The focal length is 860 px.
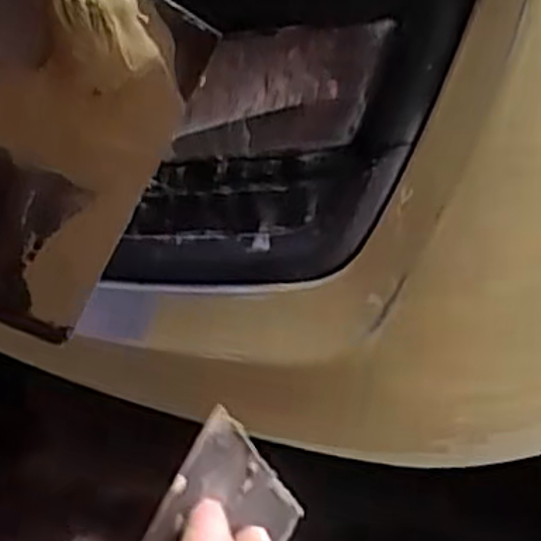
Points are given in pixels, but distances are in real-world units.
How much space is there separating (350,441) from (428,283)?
11.7cm

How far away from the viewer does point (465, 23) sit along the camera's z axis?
38.0 cm

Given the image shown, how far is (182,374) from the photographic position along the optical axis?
0.507m

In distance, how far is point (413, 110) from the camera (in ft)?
1.329

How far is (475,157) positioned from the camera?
1.318 ft

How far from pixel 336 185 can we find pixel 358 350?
0.087 metres

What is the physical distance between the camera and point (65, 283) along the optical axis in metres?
0.277

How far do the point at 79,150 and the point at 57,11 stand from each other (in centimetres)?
4.4

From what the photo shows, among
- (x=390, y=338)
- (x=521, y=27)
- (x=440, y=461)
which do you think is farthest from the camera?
(x=440, y=461)

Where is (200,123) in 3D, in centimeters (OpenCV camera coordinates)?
(-4.4, -9.4, 53.7)

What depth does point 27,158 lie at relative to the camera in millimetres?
247

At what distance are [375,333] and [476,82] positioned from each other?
13.4cm

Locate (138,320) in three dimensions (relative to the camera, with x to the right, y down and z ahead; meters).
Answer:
(-0.079, 0.030, 0.512)

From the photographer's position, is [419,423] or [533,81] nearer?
[533,81]

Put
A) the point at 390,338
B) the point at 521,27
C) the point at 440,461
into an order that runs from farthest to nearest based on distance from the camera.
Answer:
the point at 440,461 → the point at 390,338 → the point at 521,27

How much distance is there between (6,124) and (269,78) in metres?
0.256

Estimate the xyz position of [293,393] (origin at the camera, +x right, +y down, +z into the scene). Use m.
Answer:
(0.012, 0.067, 0.480)

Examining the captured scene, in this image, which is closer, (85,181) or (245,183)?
(85,181)

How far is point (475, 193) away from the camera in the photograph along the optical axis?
40.9cm

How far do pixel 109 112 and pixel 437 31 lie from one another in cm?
20.5

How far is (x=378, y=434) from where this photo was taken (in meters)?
0.484

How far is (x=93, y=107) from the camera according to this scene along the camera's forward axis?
23.6cm
